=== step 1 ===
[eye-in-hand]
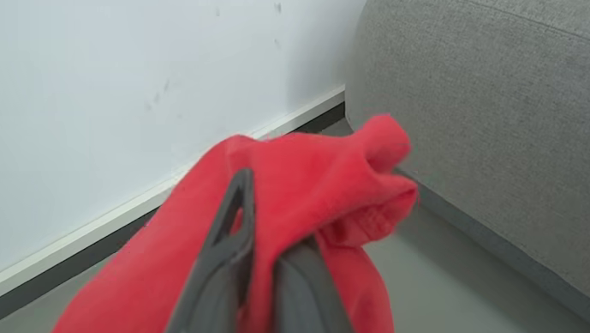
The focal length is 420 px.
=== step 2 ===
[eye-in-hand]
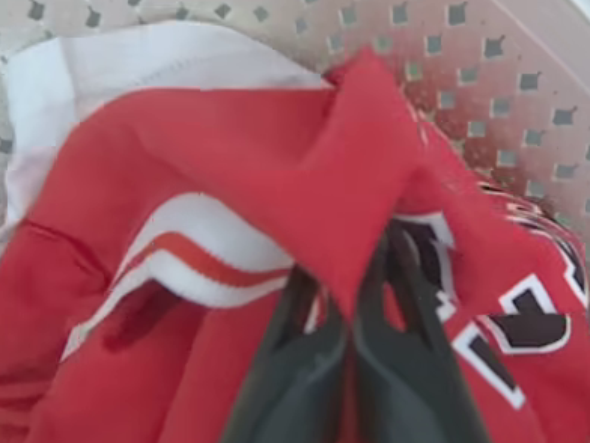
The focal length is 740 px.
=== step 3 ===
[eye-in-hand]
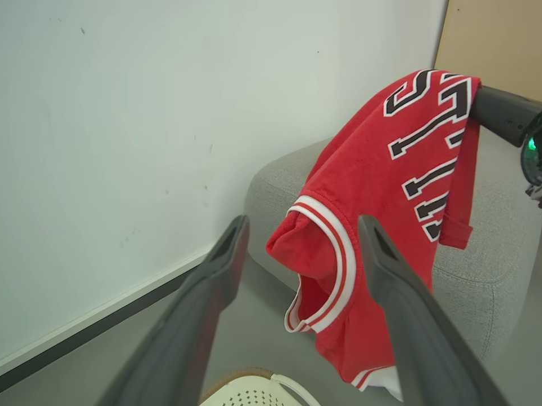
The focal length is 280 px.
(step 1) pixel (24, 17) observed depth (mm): 356
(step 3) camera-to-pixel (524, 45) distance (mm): 1071
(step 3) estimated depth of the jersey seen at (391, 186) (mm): 207
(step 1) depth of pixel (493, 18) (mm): 389
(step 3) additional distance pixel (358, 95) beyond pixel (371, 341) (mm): 765
